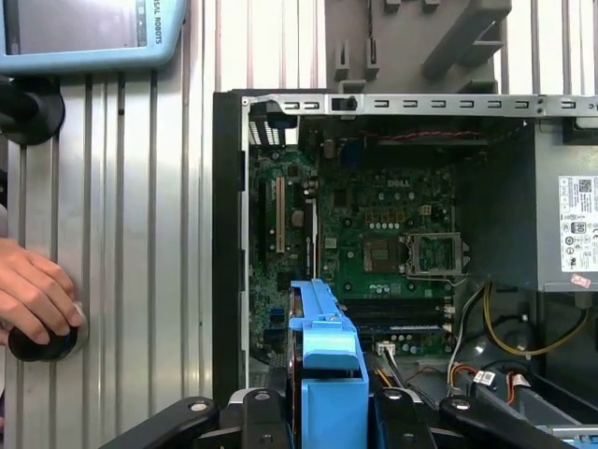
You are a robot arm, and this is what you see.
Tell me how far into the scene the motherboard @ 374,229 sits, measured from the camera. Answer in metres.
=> Looks like 0.435 metres.
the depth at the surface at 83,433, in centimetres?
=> Close to 44.3 centimetres.
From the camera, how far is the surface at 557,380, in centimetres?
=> About 41.0 centimetres.
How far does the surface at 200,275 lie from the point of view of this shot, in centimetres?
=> About 45.0 centimetres.
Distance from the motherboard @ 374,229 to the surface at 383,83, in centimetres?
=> Somewhere around 18.0 centimetres.
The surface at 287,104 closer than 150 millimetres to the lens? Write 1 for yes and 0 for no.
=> 0
